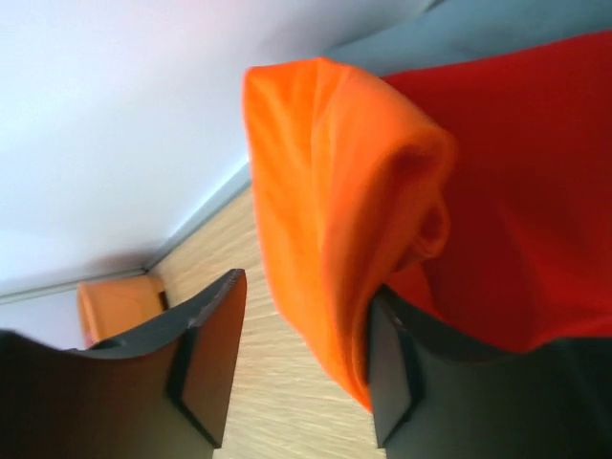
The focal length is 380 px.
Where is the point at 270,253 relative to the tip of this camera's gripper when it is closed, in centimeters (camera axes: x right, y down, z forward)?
(-2.5, 0.0, 13.1)

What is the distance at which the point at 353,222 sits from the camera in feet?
0.39

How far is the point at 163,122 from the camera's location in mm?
331

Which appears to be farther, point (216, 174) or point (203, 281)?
point (203, 281)

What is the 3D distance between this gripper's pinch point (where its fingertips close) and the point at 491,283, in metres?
0.09

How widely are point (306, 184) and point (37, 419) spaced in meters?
0.21

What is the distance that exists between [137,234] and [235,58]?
527 millimetres

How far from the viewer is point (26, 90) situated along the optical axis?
0.788ft

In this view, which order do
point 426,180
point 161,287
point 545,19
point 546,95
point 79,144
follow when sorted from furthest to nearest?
point 161,287, point 79,144, point 545,19, point 546,95, point 426,180

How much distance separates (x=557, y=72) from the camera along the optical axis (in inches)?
6.23

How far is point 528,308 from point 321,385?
329mm

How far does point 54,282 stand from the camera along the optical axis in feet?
3.01

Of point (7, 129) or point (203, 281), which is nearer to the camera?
point (7, 129)

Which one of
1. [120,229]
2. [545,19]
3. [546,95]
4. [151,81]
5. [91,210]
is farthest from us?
[120,229]

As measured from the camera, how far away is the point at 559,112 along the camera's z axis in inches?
6.21

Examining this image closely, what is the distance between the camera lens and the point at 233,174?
0.52 m

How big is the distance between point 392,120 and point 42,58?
8.60 inches

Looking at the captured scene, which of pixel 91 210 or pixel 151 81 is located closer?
pixel 151 81

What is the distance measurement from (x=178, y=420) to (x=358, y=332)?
0.211 feet

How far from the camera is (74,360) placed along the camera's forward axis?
0.04 meters

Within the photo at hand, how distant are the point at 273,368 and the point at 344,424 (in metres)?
0.15

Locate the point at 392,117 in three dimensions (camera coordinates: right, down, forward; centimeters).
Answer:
(2.8, -3.6, 12.1)

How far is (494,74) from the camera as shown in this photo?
0.17 m

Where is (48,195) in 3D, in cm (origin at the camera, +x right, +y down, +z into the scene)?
(-28.7, -3.7, 41.0)

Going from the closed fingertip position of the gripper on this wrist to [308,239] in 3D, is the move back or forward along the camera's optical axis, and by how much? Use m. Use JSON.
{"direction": "forward", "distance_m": 0.098}

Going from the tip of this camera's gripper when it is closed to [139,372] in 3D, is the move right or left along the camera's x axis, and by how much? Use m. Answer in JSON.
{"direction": "left", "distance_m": 0.020}

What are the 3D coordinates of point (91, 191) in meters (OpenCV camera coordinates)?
(-0.252, -0.044, 0.434)
